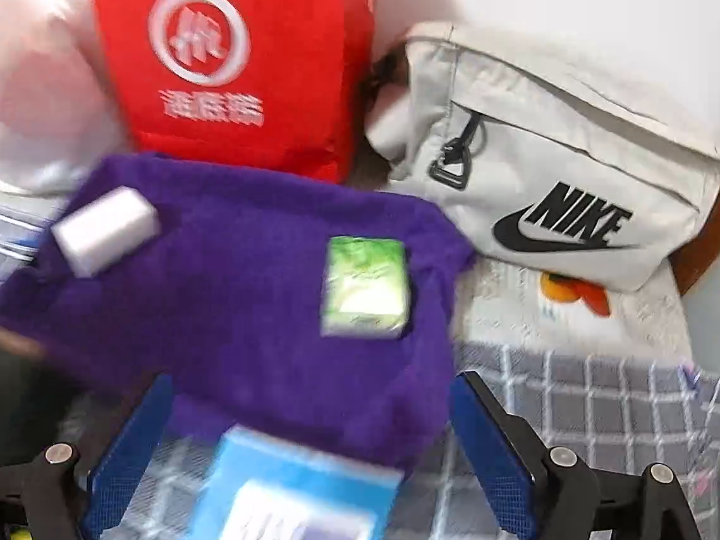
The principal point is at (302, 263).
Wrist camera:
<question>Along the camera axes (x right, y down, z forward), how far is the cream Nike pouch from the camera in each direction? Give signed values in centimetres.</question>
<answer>(18.2, -7.4, 24.0)</answer>
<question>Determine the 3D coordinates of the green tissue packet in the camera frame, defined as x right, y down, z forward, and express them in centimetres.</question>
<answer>(3.6, 1.2, 26.4)</answer>
